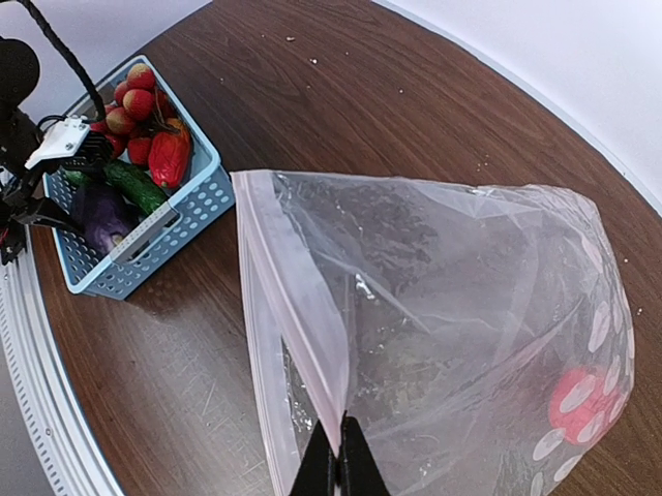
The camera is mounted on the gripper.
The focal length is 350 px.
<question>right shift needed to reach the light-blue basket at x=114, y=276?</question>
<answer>Nope</answer>
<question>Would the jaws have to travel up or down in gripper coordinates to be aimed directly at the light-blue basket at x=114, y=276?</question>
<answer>down</answer>
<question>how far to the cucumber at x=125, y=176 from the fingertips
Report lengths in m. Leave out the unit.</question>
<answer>0.402</answer>
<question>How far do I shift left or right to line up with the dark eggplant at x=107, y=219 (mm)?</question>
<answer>left: 257</answer>
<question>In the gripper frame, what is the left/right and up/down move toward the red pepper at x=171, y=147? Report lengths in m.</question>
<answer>left: 0.197, up: 0.045</answer>
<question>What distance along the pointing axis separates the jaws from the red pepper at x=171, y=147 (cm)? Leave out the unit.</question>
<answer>32.3</answer>
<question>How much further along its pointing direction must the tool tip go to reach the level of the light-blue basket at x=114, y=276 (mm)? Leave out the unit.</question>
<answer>211</answer>
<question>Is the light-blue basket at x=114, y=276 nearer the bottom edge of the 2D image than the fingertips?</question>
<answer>Nope</answer>
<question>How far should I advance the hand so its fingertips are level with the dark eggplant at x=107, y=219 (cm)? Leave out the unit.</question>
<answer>25.4</answer>
